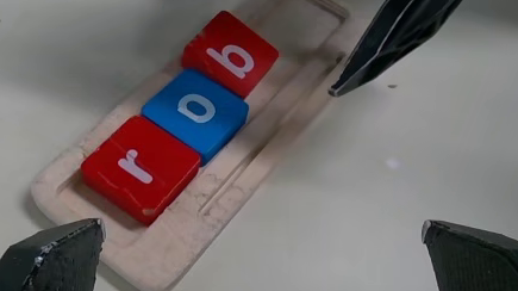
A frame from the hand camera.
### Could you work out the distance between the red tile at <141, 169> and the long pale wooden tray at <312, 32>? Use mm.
I'd say 109 millimeters.

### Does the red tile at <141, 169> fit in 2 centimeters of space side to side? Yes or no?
no

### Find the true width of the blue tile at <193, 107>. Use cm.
It measures about 3.2 centimeters.

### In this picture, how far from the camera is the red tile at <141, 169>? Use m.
Roughly 0.159 meters from the viewpoint.

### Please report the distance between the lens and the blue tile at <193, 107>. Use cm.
It's about 17.5 centimeters away.

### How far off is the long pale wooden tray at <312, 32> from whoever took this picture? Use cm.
21.2 centimeters from the camera.

